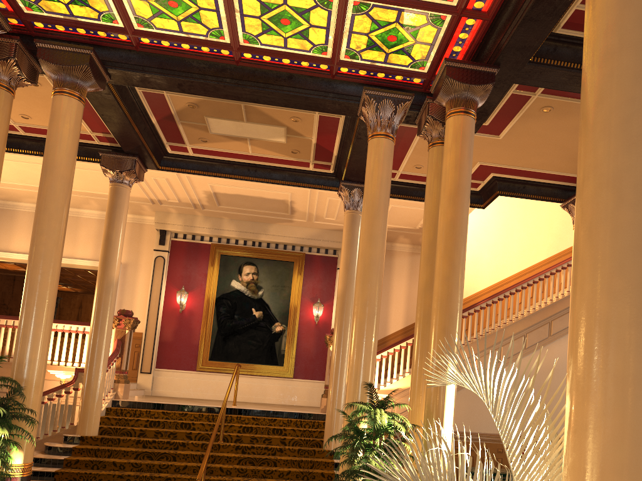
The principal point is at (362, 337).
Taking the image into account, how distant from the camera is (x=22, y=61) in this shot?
21.8 ft

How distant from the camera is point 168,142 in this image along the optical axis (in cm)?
975

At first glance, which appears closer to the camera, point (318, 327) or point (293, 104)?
point (293, 104)

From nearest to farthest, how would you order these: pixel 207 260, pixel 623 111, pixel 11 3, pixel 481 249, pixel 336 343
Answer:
pixel 623 111
pixel 11 3
pixel 336 343
pixel 207 260
pixel 481 249

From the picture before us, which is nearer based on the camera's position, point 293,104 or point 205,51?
point 205,51

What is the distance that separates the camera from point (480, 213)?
16.1 meters

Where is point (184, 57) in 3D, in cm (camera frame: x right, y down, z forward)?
(-237, -361, 702)

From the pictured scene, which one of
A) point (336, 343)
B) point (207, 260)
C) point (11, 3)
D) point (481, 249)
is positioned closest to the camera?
point (11, 3)

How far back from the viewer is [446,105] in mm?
6565

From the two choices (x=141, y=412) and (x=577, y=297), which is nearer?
(x=577, y=297)

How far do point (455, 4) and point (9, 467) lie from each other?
22.2ft

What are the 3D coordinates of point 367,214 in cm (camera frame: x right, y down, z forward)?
(3, -159, 703)

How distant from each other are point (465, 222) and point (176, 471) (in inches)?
236

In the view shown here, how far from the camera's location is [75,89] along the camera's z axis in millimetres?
6667

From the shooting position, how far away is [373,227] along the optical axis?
6.98 meters

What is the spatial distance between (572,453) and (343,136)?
8.46 meters

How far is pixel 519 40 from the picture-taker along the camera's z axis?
19.2ft

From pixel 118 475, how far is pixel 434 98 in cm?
706

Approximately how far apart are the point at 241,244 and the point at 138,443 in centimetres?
707

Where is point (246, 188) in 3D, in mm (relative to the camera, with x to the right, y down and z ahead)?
(-2638, -3290, 12049)

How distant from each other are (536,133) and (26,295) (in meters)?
7.43

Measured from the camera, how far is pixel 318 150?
9.65m

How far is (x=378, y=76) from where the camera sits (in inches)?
285
